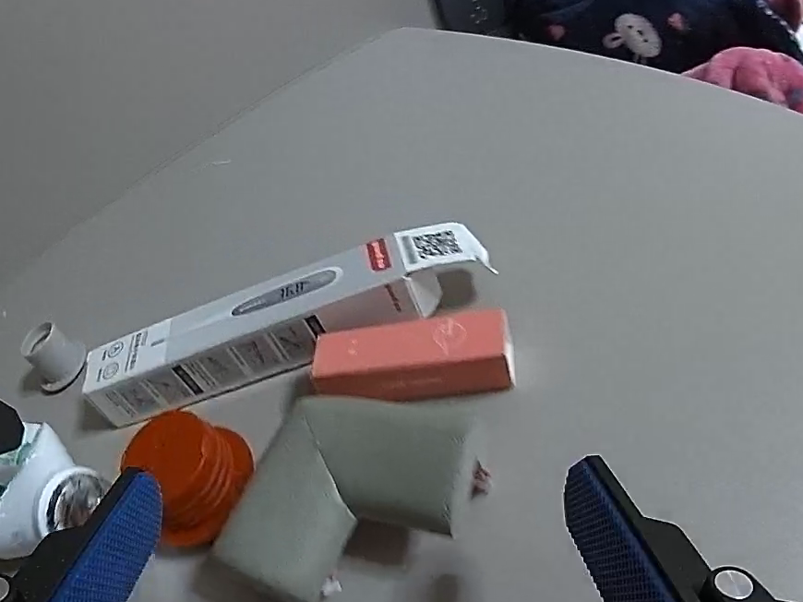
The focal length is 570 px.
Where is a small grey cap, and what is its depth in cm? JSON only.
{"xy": [52, 353], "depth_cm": 25.5}
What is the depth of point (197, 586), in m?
0.166
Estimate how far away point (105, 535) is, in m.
0.086
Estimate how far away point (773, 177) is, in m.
0.198
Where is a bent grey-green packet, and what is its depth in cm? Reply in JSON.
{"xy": [352, 490], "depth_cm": 14.3}
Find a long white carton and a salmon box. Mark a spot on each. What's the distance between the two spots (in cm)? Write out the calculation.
Long white carton: at (269, 326), depth ≈ 20.3 cm
Salmon box: at (416, 358), depth ≈ 17.8 cm
Offset across the image ≈ 5.2 cm
Depth offset = 20.3 − 17.8 = 2.5 cm
Total distance = √(offset across the image² + depth offset²) = √(5.2² + 2.5²) = 5.8 cm
